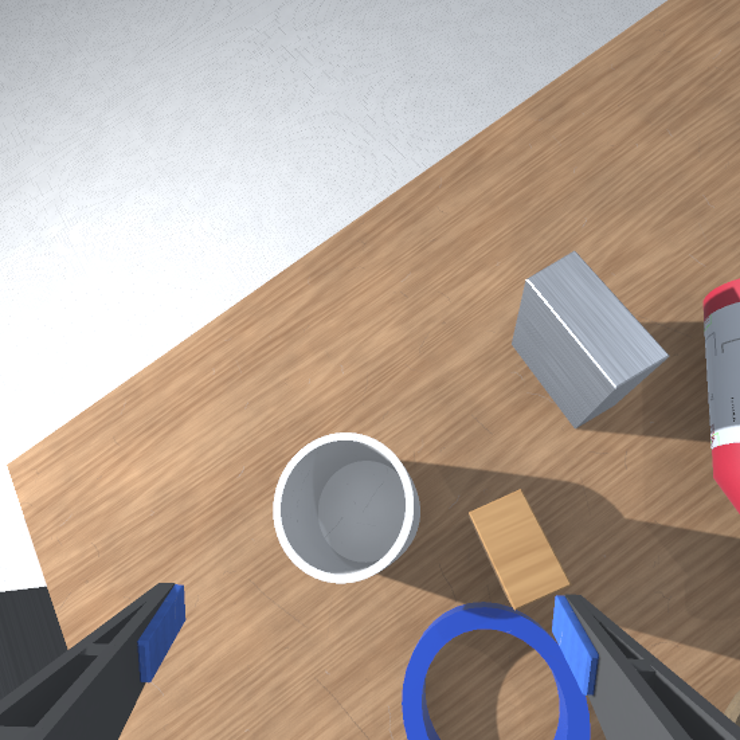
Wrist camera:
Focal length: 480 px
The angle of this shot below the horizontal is 68 deg.
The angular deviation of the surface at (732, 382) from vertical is 26 deg.
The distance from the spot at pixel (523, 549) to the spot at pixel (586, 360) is 100 mm.
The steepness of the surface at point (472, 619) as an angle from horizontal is 0 deg.
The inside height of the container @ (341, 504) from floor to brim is 62 mm.
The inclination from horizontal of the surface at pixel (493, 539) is 0 deg.
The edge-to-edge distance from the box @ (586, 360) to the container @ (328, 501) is 108 mm.
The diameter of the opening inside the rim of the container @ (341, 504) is 70 mm.
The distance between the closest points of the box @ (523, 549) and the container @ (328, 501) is 28 mm.
